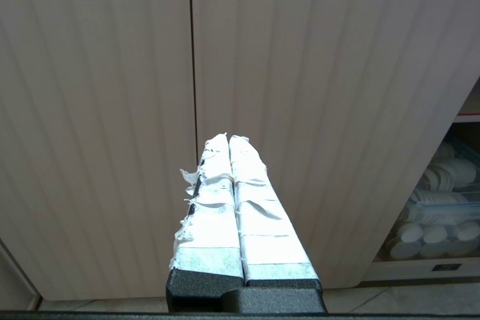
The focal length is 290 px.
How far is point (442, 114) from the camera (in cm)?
45.6
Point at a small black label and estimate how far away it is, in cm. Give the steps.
Pixel: (449, 267)
Endpoints: (434, 267), (458, 267)
Size in pixels = 458 - 434 = 24 px
Real size ~ 6.6 cm
Depth = focal length * real size / size in pixels = 290 * 6.6 / 24 = 79.8 cm
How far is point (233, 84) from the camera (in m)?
0.41
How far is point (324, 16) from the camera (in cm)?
36.1
